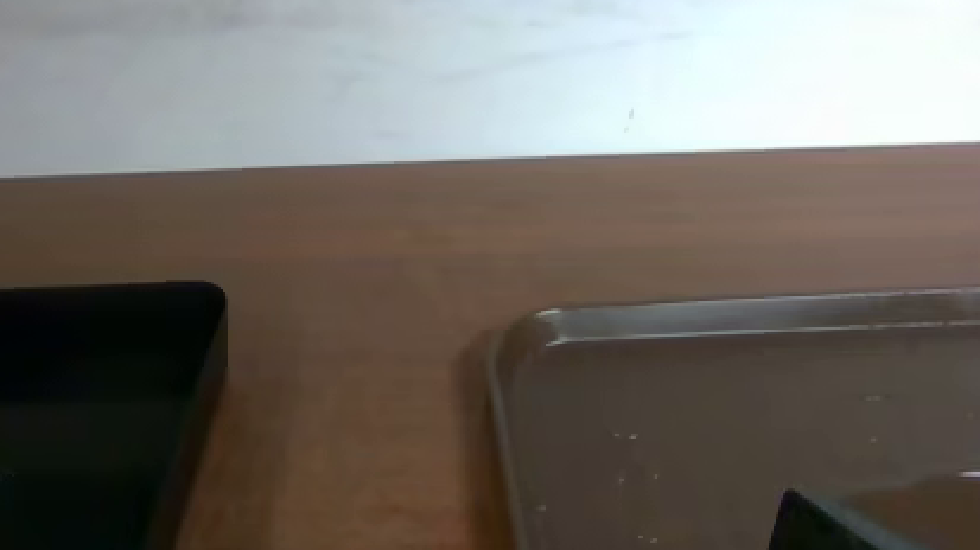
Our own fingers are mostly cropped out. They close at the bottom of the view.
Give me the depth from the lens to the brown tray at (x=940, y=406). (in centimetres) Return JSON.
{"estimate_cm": 35.2}
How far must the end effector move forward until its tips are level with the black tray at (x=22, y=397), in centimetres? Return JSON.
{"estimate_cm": 25.1}
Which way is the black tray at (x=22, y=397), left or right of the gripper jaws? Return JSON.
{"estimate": "left"}
